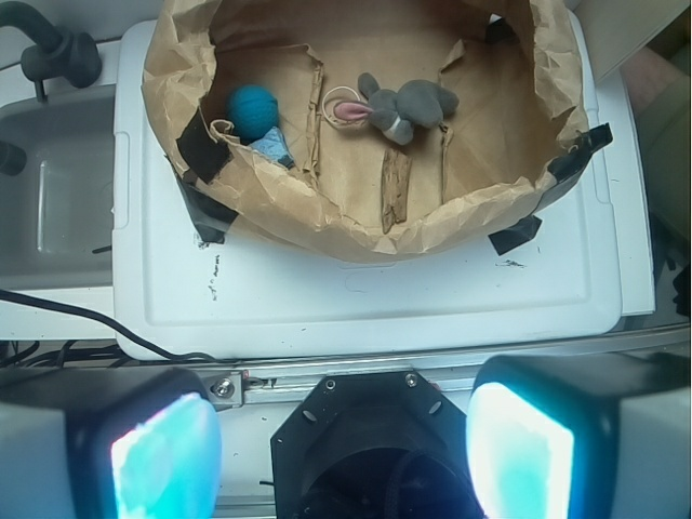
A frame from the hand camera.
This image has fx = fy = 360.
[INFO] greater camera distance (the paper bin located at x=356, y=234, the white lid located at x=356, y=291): the white lid
